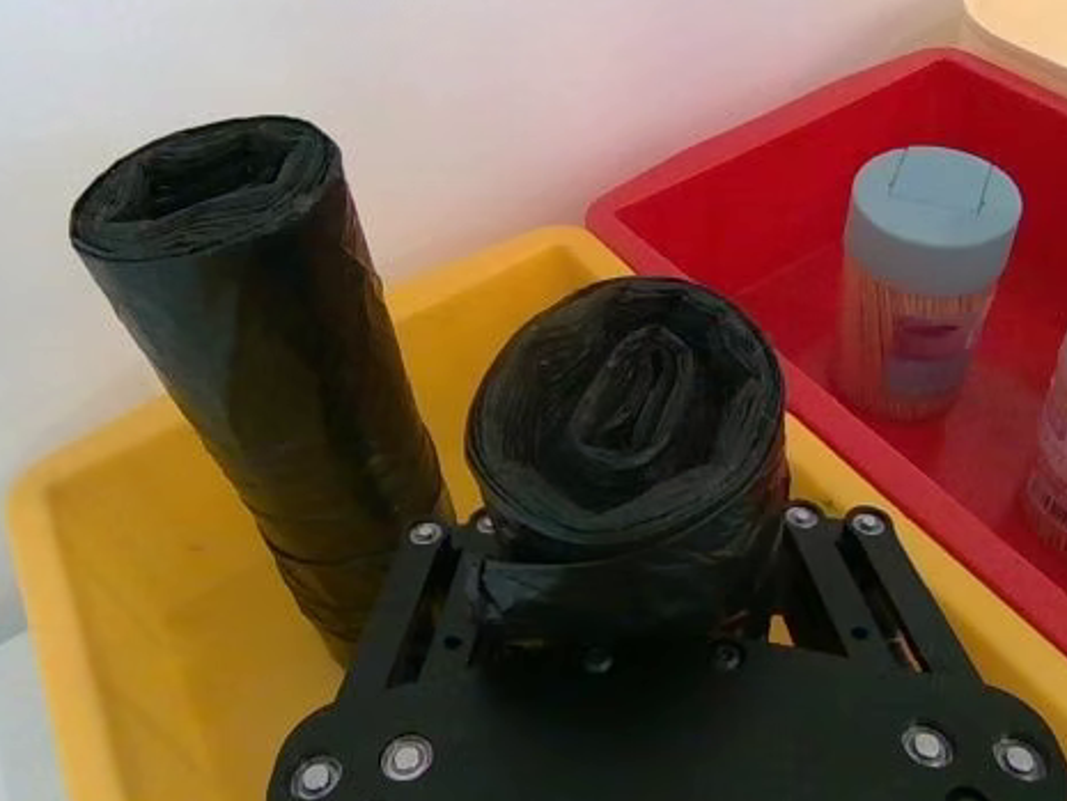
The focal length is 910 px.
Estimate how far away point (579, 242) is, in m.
0.29
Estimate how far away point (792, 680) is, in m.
0.11
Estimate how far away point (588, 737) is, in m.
0.10
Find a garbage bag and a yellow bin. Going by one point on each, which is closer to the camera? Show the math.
Garbage bag: at (219, 237), depth ≈ 15.0 cm
Yellow bin: at (180, 657), depth ≈ 26.2 cm
Comparison: 15.0 < 26.2
Closer: garbage bag
